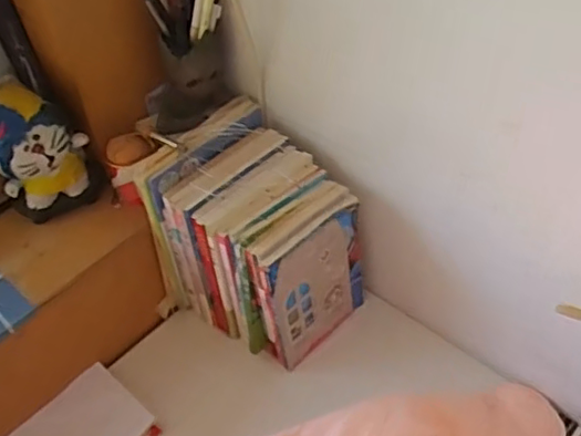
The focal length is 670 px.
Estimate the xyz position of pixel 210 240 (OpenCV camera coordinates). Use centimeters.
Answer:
(-9.5, 2.5, 80.2)

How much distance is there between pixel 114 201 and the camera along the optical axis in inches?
36.18

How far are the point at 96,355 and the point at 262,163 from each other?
13.67 inches

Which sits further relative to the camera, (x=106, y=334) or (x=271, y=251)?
(x=106, y=334)

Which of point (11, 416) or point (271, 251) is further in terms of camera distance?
point (11, 416)

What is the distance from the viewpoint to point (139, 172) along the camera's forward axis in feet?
2.684

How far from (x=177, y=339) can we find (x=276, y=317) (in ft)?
0.684

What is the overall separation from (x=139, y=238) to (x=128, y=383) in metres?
0.204

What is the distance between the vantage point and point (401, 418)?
0.691 meters

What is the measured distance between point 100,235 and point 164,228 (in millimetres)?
82

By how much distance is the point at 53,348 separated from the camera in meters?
0.862

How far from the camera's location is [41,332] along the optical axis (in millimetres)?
835

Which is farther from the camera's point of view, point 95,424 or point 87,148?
point 87,148

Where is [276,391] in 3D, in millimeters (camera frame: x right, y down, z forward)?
(-20, 225, 919)

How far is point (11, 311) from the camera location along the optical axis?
80.3cm

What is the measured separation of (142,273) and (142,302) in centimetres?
4.9

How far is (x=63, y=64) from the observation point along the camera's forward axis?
853mm

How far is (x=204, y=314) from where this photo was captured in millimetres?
958

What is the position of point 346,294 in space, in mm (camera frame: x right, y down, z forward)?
(75, 101, 921)

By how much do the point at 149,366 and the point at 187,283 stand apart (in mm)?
125

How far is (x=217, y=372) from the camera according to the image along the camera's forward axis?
36.92 inches
